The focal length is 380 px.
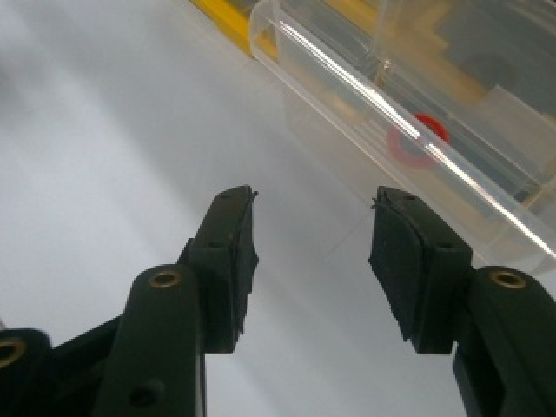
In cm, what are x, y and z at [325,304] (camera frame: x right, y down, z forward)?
(3.6, 7.2, 28.2)

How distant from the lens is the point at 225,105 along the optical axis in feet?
1.13

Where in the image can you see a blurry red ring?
(416,145)

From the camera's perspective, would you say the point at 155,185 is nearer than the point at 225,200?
No

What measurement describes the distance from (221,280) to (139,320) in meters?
0.02

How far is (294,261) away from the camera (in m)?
0.29

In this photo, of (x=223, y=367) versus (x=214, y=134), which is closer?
(x=223, y=367)

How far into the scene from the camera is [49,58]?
0.37m

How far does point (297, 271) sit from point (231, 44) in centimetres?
23.1

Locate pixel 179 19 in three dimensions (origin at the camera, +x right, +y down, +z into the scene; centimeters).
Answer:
(-9.9, -19.0, 38.1)

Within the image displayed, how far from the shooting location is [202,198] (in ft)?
1.03

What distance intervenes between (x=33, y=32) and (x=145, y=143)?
181mm

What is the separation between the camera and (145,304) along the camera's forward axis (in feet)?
0.21

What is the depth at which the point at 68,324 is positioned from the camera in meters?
0.28

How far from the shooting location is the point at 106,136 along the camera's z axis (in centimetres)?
33.6

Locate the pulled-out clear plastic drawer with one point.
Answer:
(473, 131)

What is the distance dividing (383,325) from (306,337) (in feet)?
0.19

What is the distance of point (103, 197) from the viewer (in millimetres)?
316

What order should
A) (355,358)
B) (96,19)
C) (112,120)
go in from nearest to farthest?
(355,358) → (112,120) → (96,19)
